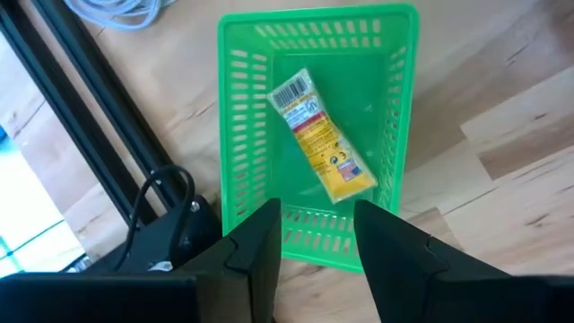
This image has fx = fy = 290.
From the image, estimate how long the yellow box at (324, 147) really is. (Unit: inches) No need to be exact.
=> Best guess, 4 in.
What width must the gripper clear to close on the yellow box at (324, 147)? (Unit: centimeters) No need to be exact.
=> Looks like 3 cm.
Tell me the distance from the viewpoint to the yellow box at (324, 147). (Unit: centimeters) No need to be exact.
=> Depth: 20 cm.
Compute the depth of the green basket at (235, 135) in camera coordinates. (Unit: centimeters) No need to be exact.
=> About 20 cm from the camera.
